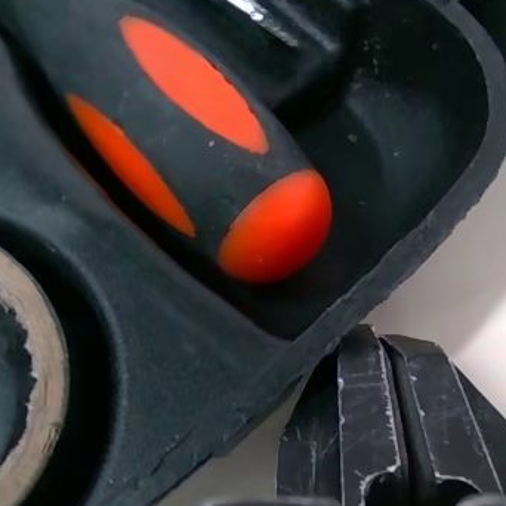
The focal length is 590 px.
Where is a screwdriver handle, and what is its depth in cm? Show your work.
Pixel: (190, 142)
Edges: (99, 154), (205, 53)
Apparent size = sqrt((205 - 99)^2 + (154 - 53)^2) = 146 px
Actual size ≈ 2.5 cm
Distance from the camera = focal length * actual size / apparent size = 590 * 2.5 / 146 = 10.1 cm
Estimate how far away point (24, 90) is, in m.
0.103
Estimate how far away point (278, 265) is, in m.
0.101
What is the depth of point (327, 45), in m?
0.120
